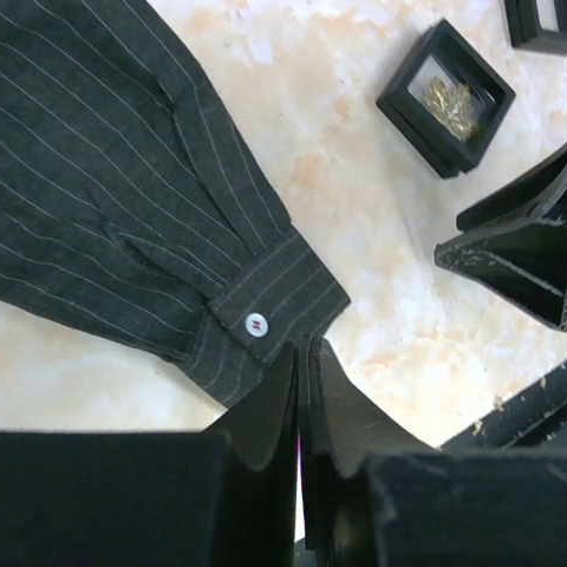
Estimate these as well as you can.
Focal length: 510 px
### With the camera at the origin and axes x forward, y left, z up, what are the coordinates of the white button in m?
(0.240, 0.024, -0.019)

